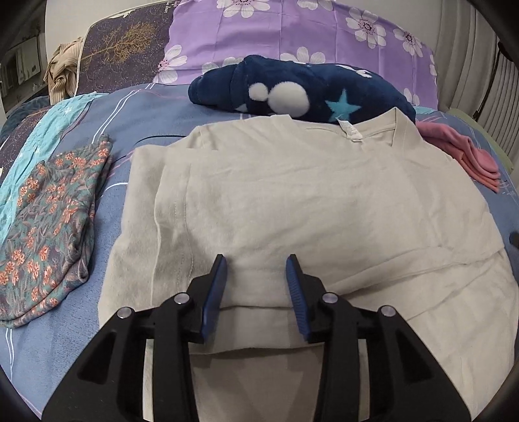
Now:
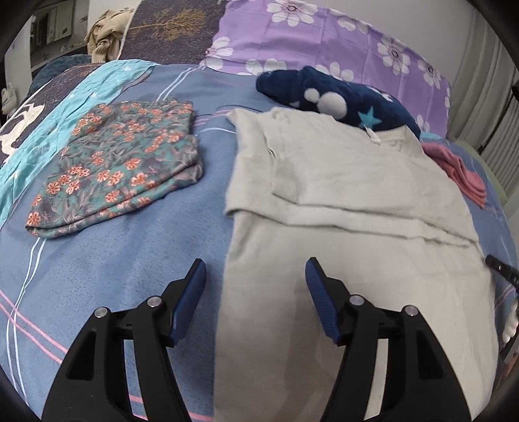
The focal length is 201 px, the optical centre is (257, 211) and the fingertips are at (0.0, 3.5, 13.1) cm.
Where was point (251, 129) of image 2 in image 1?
[138, 188]
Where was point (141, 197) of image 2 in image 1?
[51, 298]
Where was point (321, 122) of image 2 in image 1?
[270, 130]
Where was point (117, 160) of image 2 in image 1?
[39, 244]
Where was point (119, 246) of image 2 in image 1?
[50, 345]
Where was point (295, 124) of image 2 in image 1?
[224, 147]
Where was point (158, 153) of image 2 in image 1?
[57, 239]
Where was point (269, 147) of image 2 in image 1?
[155, 219]
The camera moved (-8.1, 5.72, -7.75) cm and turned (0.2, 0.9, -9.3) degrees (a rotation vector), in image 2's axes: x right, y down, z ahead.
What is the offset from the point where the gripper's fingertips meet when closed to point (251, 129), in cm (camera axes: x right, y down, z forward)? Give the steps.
Match in image 1: (138, 188)
Lens distortion: too large to triangulate
Depth: about 21.3 cm
Right of the camera: about -0.7 cm
Down from the camera: about -9.2 cm
From the fingertips = (right, down, depth) - fingertips = (-0.7, -9.2, 21.3) - (0.0, 3.5, 13.1) = (-0.7, -12.7, 8.2) cm
If I closed now, would that point be between the fingertips? no
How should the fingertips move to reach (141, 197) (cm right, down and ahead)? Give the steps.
Match in image 1: (51, 298)
Lens distortion: too large to triangulate
Depth: about 15.9 cm
Right of the camera: about -10.4 cm
Down from the camera: about -1.3 cm
From the fingertips = (right, down, depth) - fingertips = (-10.4, -1.3, 15.9) - (0.0, 3.5, 13.1) = (-10.4, -4.8, 2.8) cm
If I closed now, would that point be between the fingertips? no
